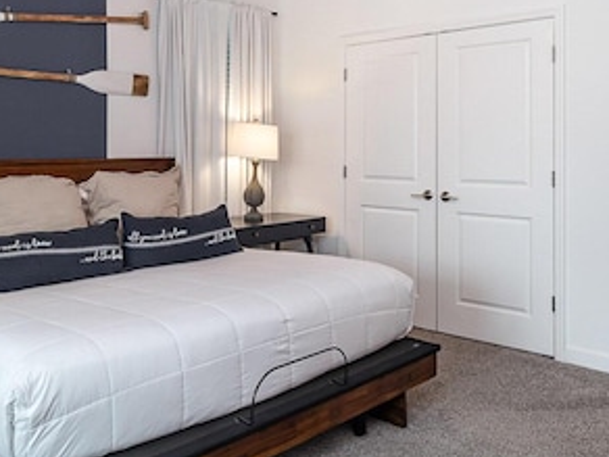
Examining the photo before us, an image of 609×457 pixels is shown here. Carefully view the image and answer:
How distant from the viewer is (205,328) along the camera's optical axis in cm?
211

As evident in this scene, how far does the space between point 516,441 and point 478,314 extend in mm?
1447

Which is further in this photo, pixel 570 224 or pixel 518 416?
pixel 570 224

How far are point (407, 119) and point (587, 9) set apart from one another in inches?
50.0

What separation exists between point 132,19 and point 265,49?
3.84 ft

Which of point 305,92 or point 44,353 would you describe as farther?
point 305,92

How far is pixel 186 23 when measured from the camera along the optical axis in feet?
14.2

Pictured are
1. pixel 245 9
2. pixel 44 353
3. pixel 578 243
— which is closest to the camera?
pixel 44 353

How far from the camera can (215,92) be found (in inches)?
180

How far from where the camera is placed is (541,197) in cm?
387

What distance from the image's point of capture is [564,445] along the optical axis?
280 cm

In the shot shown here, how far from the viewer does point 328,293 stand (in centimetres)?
260

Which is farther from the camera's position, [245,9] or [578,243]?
[245,9]

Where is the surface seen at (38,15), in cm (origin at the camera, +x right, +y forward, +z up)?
(-153, 356, 122)

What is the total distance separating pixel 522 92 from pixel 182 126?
2.16 m

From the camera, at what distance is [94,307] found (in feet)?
7.23

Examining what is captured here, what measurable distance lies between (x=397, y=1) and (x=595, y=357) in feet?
8.19

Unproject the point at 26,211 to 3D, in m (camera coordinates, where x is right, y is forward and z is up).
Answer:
(-1.33, 3.06, 0.08)

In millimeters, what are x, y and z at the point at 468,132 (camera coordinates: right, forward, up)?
(1014, 4132, 613)

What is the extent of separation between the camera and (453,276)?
4296 mm

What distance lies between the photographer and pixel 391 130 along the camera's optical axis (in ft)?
14.8

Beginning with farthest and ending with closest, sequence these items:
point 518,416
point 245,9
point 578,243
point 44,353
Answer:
1. point 245,9
2. point 578,243
3. point 518,416
4. point 44,353

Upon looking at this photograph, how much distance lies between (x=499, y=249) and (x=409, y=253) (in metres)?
0.64
